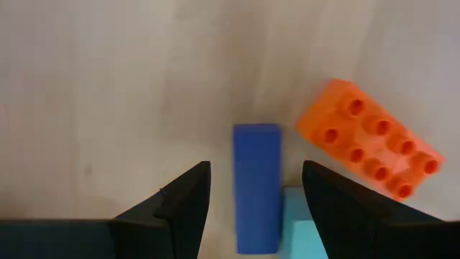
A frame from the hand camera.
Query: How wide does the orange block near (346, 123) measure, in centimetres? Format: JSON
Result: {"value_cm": 3.2}
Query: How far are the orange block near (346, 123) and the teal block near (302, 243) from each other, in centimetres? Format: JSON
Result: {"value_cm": 6.6}
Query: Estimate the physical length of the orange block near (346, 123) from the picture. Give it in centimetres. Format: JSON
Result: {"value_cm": 6.8}
